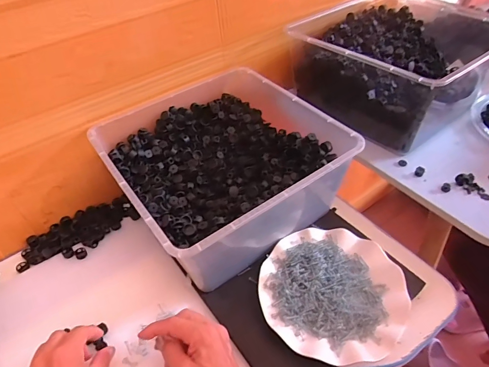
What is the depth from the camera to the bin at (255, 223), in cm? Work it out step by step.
Edges: (164, 250), (347, 126)
Physical size across the view ≈ 34.4 cm
Size in the image = √((347 − 164)² + (250 − 126)²) = 221 px
Focal length ≈ 360 px
Depth = focal length × physical size / size in the image = 360 × 34.4 / 221 = 56.0 cm
